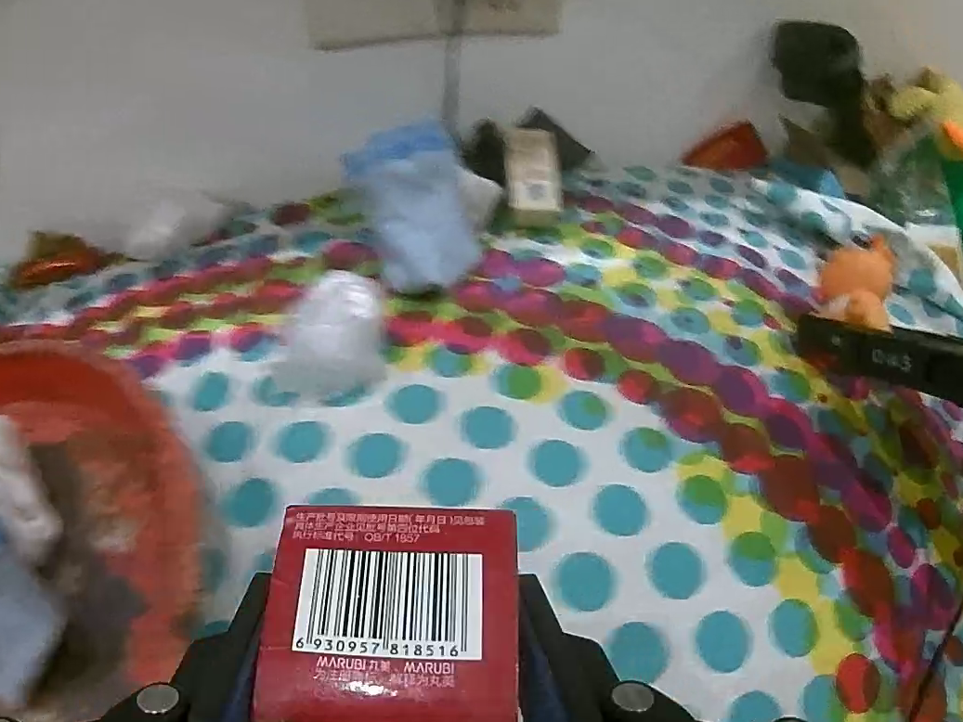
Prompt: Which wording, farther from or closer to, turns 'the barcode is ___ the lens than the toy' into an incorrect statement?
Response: farther from

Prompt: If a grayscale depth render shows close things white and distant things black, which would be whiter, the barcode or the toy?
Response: the barcode

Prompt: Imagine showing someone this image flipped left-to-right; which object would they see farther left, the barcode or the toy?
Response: the toy

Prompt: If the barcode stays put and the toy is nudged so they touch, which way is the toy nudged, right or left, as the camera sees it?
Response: left

